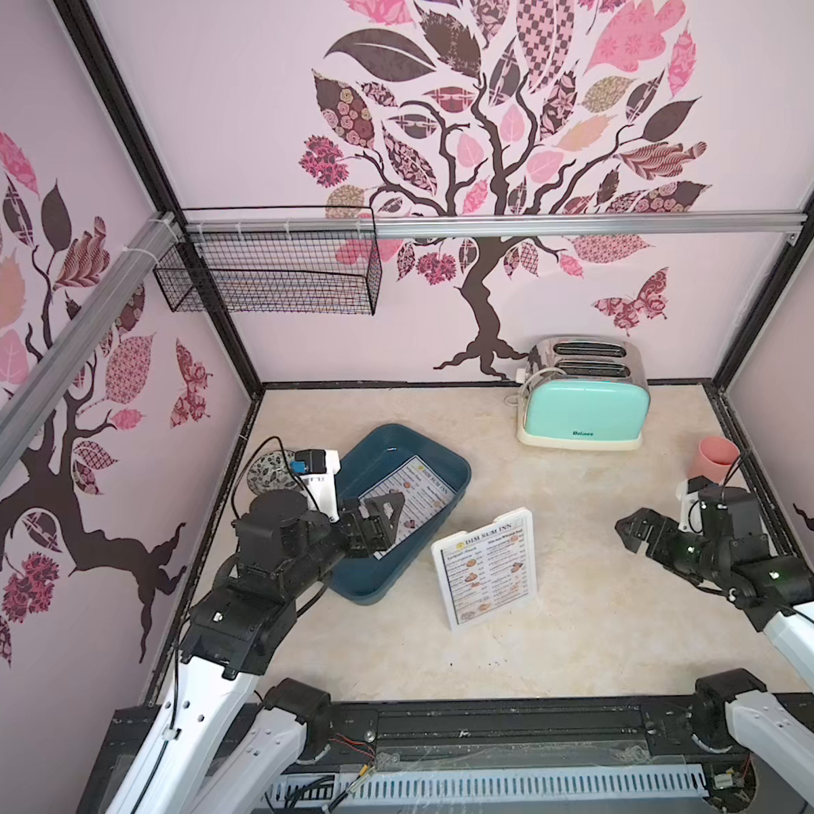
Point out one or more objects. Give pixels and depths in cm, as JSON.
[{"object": "old menu sheet", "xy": [486, 572], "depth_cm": 80.3}, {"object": "clear acrylic menu holder", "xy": [490, 570], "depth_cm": 80.3}, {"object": "black wire basket", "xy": [327, 259], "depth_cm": 96.4}, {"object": "mint green toaster", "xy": [580, 391], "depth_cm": 99.4}]
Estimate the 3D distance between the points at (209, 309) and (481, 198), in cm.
61.6
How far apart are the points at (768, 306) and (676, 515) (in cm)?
64.1
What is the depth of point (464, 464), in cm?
100.7
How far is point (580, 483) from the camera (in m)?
1.05
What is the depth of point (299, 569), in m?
0.54
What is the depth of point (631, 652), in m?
0.83
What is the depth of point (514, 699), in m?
0.79
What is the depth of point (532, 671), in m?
0.82
